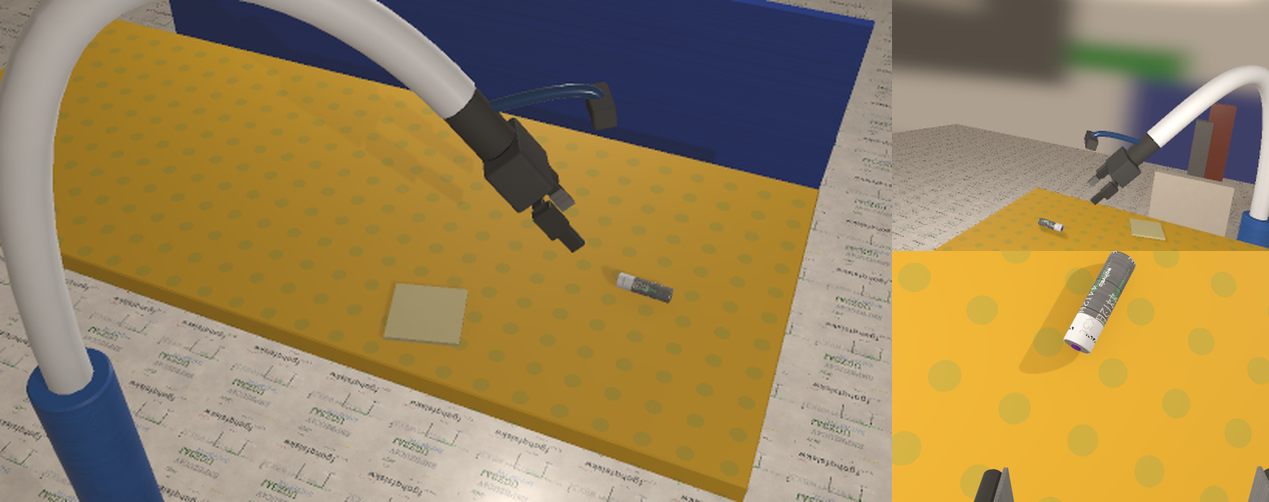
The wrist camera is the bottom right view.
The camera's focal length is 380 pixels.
**Question:** How much more forward travel do the fingers need to be level with the battery seen at (1100, 302) (cm)? Answer in JSON.
**Answer:** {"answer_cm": 12.4}

**Question:** In order to align with the battery seen at (1100, 302), should the arm translate left or right? Answer in JSON.
**Answer:** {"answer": "left"}

**Question:** As seen by the hand camera, should the hand move up or down to line up on the battery seen at (1100, 302)? Answer in JSON.
**Answer:** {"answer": "up"}

